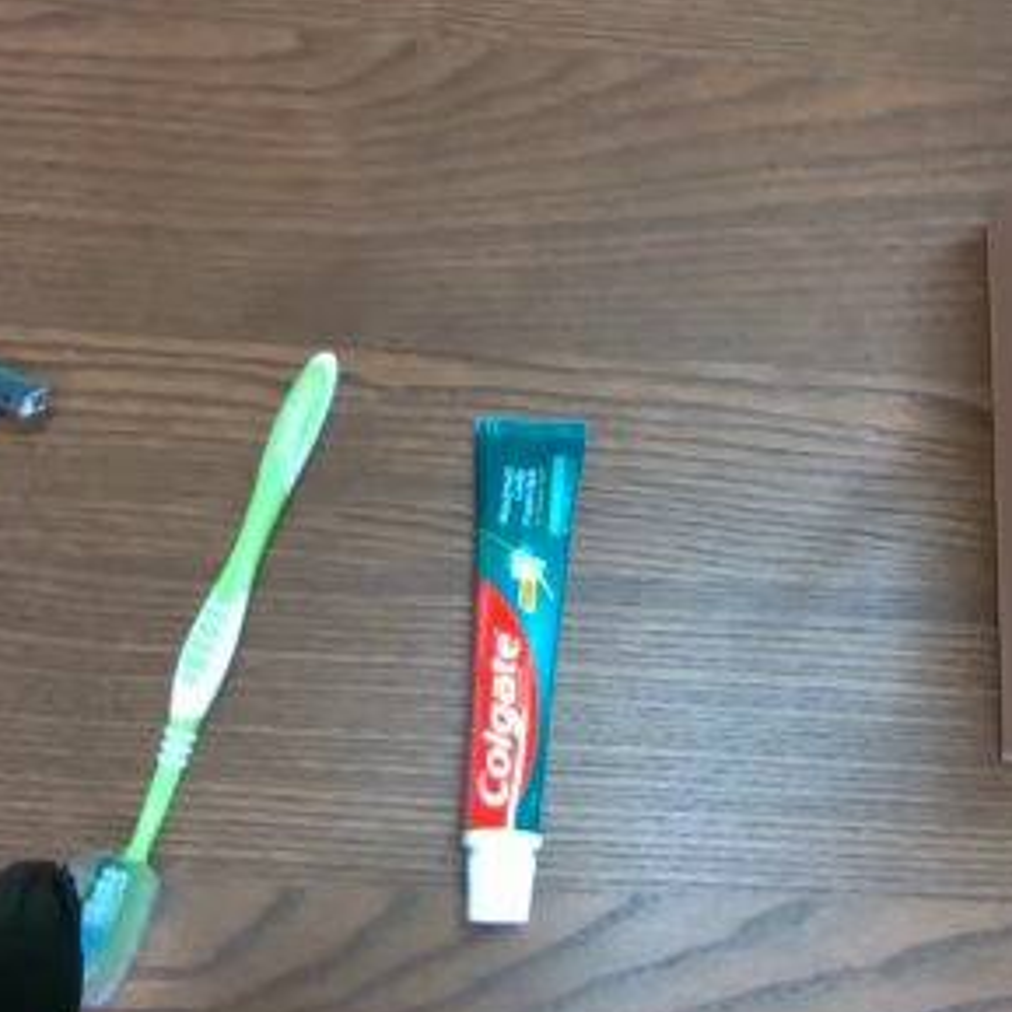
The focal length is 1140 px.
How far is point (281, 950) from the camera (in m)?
0.298
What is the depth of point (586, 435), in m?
0.349
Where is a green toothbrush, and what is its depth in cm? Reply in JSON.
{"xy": [117, 880], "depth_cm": 29.6}
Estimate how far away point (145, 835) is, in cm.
30.2
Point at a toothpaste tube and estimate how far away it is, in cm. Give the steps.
Pixel: (527, 449)
Endpoints: (513, 924), (531, 423)
Size in pixels = sqrt((531 - 513)**2 + (924 - 423)**2) = 501 px
Real size ~ 14.3 cm
Depth = focal length * real size / size in pixels = 1140 * 14.3 / 501 = 32.5 cm
